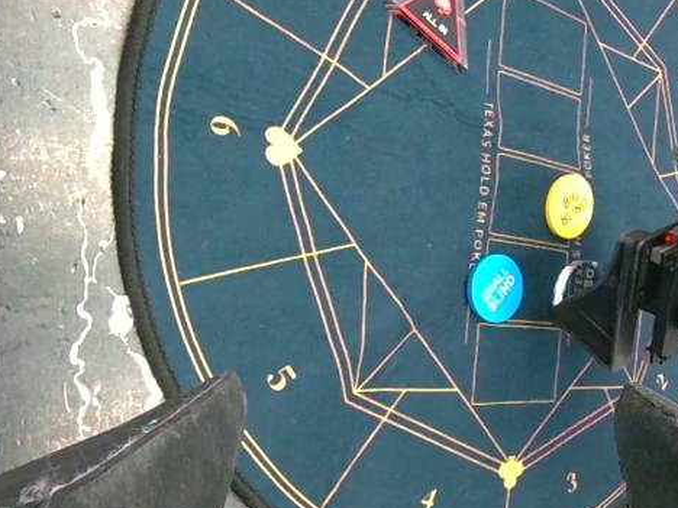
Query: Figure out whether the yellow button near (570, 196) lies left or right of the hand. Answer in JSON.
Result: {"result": "right"}
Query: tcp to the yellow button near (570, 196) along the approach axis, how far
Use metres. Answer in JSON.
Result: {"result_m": 0.303}
